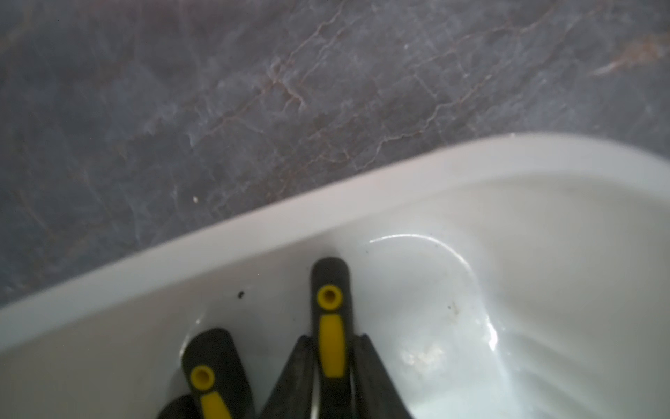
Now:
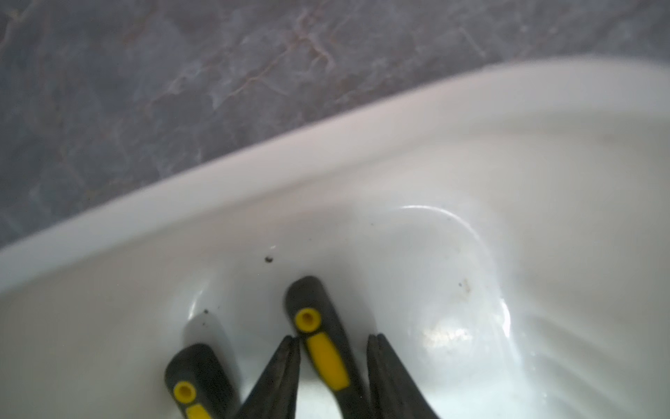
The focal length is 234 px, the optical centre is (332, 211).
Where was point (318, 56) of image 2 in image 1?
[291, 98]
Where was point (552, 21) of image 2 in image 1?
[487, 70]
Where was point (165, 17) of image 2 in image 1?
[142, 63]
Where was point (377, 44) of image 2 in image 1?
[343, 88]
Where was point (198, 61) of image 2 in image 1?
[174, 103]
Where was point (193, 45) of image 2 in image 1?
[170, 89]
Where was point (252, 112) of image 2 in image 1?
[229, 149]
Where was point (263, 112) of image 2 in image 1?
[240, 149]
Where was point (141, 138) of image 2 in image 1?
[113, 177]
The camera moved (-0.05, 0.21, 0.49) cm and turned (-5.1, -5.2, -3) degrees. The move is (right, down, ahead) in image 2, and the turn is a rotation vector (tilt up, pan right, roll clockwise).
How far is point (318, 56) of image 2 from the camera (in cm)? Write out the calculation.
Same point in image 1: (291, 98)
Lens distortion: small, but non-square pixels can throw off triangulation
Depth ≈ 9.1 cm
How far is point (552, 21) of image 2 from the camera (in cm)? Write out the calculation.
Same point in image 1: (487, 70)
Lens distortion: small, but non-square pixels can throw off triangulation
Depth ≈ 8.3 cm
